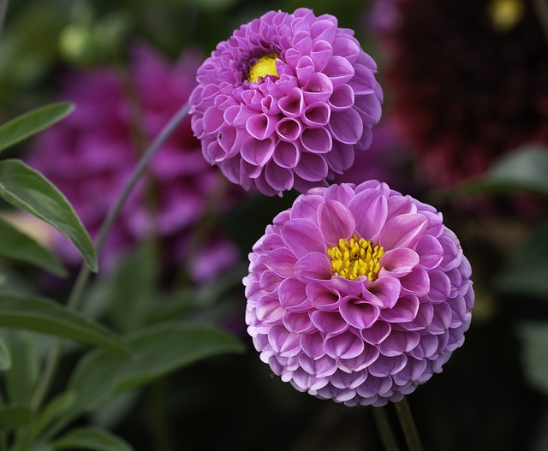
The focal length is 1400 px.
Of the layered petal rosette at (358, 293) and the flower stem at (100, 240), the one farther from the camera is the flower stem.
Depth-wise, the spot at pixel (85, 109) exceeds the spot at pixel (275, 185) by 28.6 cm.
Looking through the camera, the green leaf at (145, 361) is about 42.1 cm away.
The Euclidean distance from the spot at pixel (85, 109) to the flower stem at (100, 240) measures 24.4 cm.
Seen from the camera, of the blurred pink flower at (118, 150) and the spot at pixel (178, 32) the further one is the spot at pixel (178, 32).
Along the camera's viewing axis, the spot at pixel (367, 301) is 31.7 cm out.
